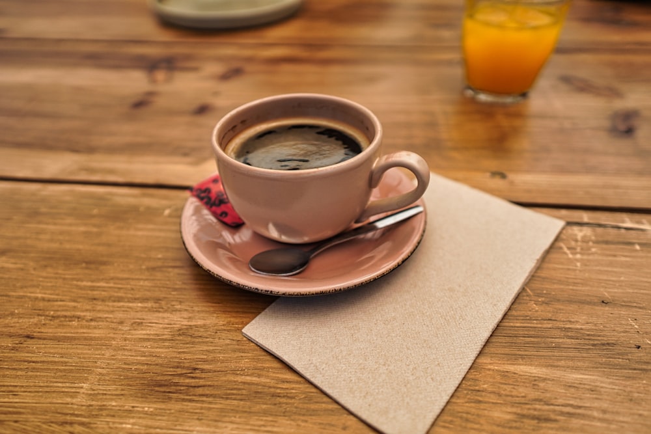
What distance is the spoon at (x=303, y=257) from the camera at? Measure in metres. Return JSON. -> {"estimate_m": 0.396}
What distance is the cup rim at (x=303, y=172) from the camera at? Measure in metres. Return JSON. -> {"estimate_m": 0.367}
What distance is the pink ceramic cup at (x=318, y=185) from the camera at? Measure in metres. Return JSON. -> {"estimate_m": 0.373}
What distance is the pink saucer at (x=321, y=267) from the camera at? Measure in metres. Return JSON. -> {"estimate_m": 0.398}
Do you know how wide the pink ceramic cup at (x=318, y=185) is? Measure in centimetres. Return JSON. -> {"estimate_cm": 8.2}
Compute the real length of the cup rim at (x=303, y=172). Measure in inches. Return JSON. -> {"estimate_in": 3.7}
